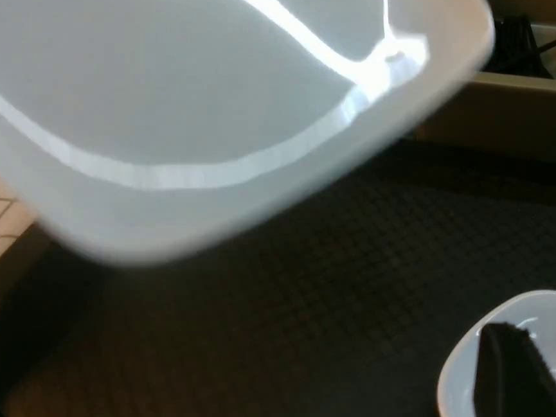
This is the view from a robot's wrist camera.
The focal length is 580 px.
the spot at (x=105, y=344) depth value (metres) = 0.372
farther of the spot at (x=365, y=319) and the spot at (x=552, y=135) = spot at (x=552, y=135)
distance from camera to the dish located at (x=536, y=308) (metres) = 0.341
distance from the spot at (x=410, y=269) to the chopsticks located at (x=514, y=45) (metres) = 0.344
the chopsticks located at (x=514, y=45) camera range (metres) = 0.604
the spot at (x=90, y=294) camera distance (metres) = 0.401
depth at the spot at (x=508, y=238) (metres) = 0.405
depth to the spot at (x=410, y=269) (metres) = 0.391
